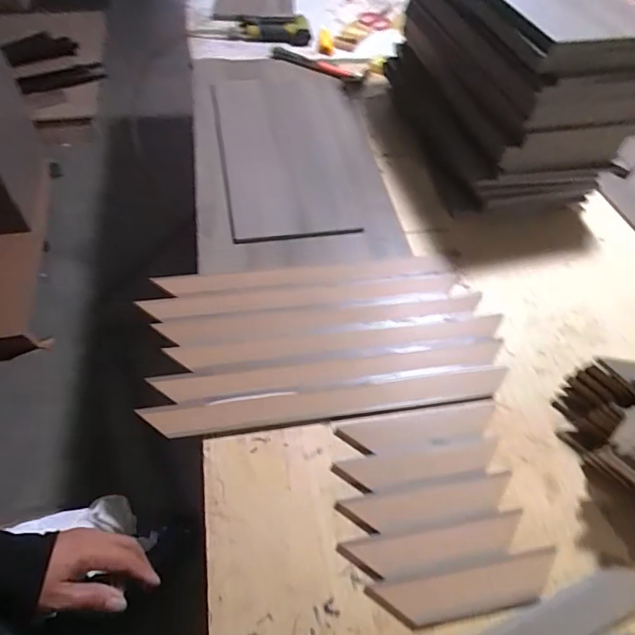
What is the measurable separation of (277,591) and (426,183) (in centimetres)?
73.9

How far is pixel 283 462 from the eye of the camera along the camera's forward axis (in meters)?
0.56

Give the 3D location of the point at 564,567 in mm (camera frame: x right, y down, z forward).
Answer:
(281, 285, 508)

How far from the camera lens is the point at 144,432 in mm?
1510

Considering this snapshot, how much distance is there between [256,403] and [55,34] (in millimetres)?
2026

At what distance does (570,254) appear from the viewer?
807 mm

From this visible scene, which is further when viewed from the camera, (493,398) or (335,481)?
(493,398)

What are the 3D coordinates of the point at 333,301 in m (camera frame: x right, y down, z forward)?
(0.024, -0.025, 0.701)

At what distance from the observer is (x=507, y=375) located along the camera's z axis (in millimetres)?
648

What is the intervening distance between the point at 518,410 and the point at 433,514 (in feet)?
0.66

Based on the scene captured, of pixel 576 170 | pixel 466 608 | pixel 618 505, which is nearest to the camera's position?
pixel 466 608

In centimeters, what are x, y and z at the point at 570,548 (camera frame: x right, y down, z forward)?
(29.7, 27.1, 52.4)

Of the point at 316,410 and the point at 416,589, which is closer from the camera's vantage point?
the point at 416,589

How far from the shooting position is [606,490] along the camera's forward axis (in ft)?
1.83

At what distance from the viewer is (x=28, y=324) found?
148.0cm

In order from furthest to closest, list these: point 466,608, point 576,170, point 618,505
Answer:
point 576,170 > point 618,505 > point 466,608

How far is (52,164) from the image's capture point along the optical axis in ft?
5.89

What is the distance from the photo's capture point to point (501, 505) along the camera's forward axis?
1.768 ft

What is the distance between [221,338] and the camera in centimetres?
65.1

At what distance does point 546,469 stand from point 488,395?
11.5cm

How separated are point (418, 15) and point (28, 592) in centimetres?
110.7

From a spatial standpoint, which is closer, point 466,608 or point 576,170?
point 466,608

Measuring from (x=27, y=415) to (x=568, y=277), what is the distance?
1572mm
